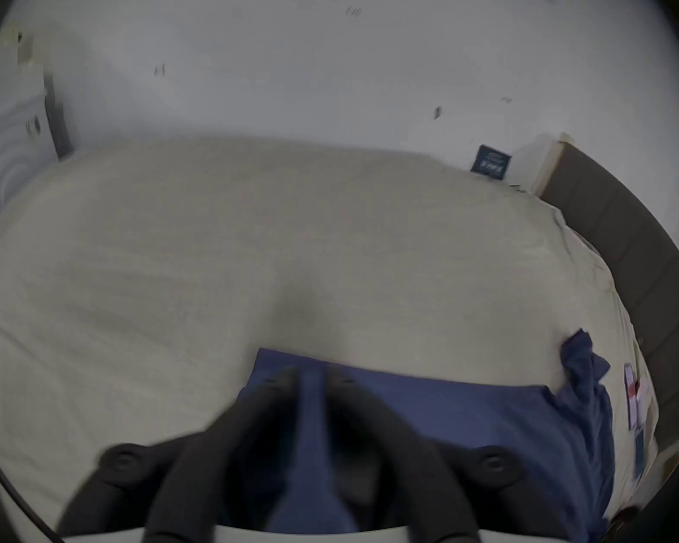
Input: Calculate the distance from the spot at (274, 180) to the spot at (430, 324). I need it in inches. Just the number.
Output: 15.2
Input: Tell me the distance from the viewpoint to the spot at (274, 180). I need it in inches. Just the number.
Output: 17.9
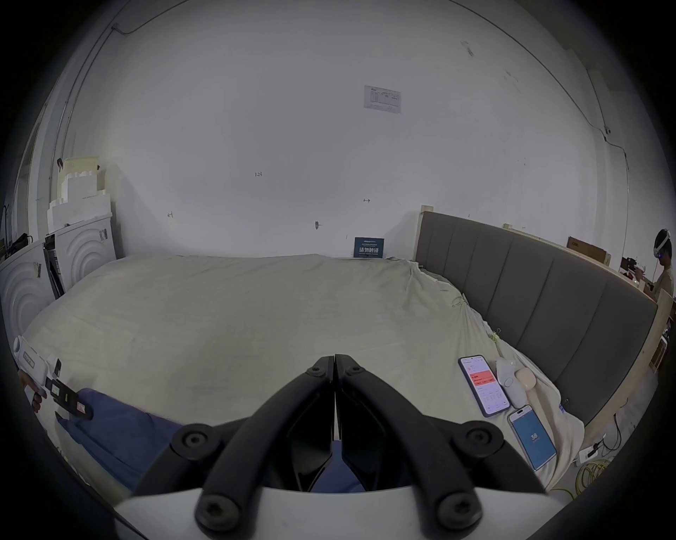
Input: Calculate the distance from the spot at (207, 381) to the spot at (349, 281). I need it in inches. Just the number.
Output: 23.7
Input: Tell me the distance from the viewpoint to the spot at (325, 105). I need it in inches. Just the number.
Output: 33.6
